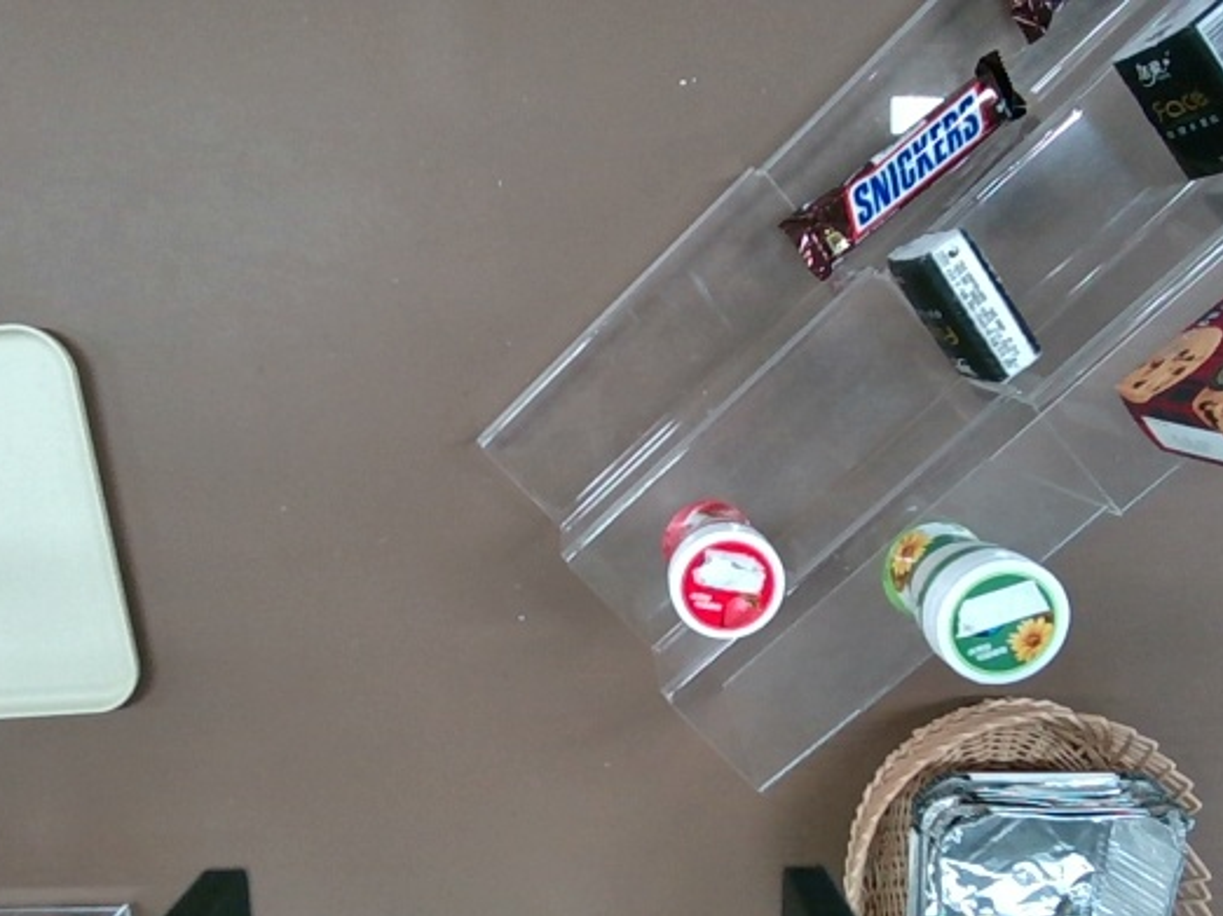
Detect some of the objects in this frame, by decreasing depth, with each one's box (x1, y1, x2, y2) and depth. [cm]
- clear plastic bin: [480, 0, 1155, 522], 55.2 cm
- chocolate bar: [780, 52, 1026, 279], 48.7 cm
- chocolate bar: [888, 230, 1040, 382], 41.7 cm
- white tub with red label: [663, 499, 785, 640], 39.4 cm
- white tub with green label: [883, 522, 1071, 684], 37.0 cm

